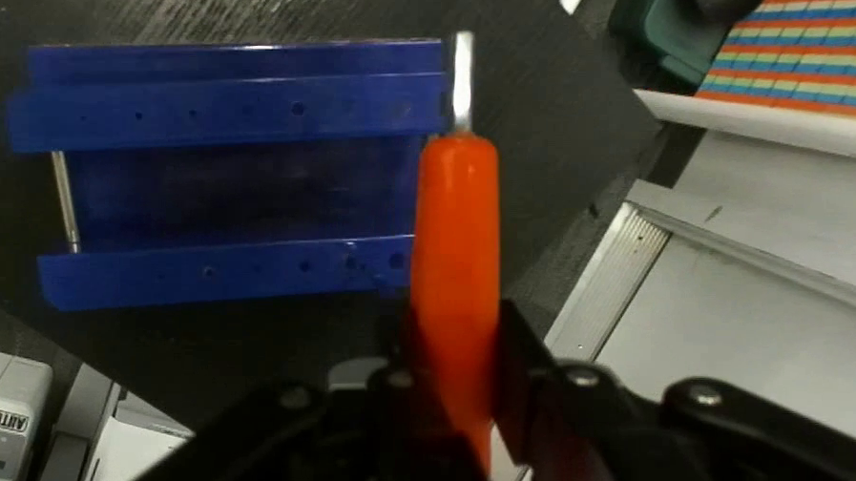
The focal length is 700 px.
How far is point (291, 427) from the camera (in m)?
0.111
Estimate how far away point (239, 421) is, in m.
0.112
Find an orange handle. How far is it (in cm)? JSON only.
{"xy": [457, 237], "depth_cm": 14.9}
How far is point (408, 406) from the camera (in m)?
0.118
